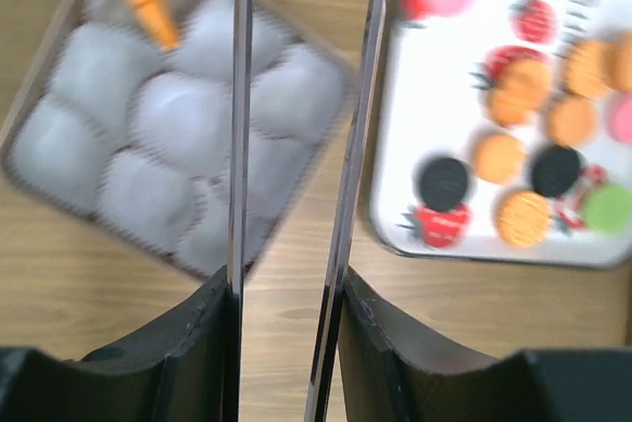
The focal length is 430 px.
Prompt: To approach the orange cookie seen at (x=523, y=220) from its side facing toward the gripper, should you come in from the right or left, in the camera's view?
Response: Left

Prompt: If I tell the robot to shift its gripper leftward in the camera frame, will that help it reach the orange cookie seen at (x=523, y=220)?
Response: No

